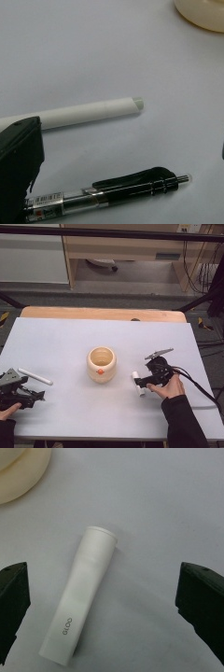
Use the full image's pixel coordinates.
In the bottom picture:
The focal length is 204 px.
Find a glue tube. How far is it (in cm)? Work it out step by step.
Location: (81, 592)
Edges: (52, 660), (104, 529)
Size in the image = √((104 - 52)² + (660 - 529)²) = 141 px
Real size ≈ 9.5 cm
Distance = focal length · real size / size in the image = 204 · 9.5 / 141 = 13.7 cm
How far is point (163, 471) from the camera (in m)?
0.170
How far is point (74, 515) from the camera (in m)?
0.166
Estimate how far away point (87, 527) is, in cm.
15.0
